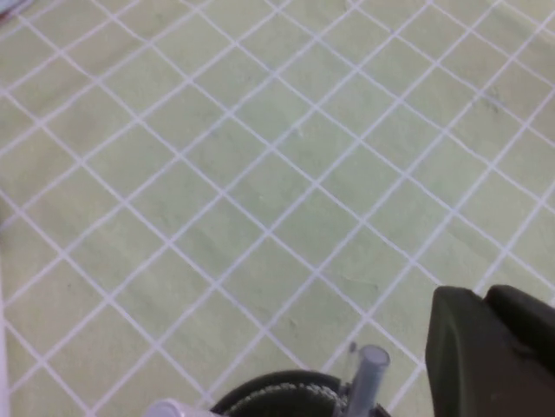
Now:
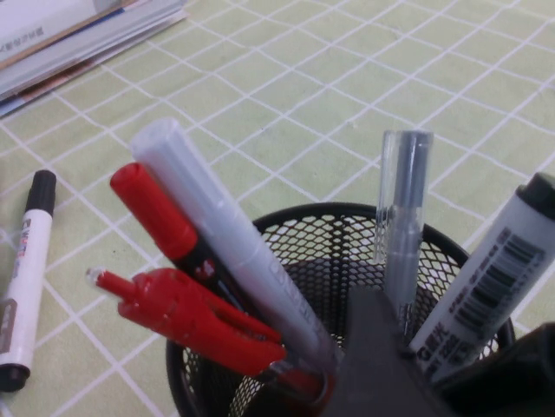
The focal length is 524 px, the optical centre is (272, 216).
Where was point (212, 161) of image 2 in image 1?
[158, 171]
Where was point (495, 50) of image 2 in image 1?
[441, 39]
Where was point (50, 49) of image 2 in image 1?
out of view
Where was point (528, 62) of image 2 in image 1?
[469, 60]
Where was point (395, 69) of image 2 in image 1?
[342, 55]
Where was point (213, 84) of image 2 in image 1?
[152, 59]
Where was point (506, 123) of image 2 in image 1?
[439, 141]
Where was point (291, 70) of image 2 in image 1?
[236, 46]
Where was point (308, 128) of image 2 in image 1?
[255, 133]
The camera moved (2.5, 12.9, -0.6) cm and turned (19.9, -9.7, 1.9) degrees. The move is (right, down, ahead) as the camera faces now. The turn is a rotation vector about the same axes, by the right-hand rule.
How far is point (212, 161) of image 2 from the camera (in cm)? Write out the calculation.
Same point in image 1: (158, 171)
Lens distortion: small
Without the rotation = (158, 171) rotated by (-19.9, 9.7, -1.9) degrees = (249, 358)
Parallax in y = 358 - 161 = 197 px
Pixels from centre = 358 - 216 = 142 px
Depth = (focal length × move down - pixels from centre × move ahead) / parallax = (524 × 12.9 - 142 × (-0.6)) / 197 = (6759.6 - (-85.2)) / 197 = 6844.8 / 197 = 34.7 cm
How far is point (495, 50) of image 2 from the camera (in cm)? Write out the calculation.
Same point in image 1: (441, 39)
Lens distortion: small
Without the rotation = (441, 39) rotated by (-19.9, 9.7, -1.9) degrees = (530, 215)
Parallax in y = 215 - 50 = 165 px
Pixels from centre = 215 - 216 = -1 px
Depth = (focal length × move down - pixels from centre × move ahead) / parallax = (524 × 12.9 - (-1) × (-0.6)) / 165 = (6759.6 - 0.6) / 165 = 6759 / 165 = 41.0 cm
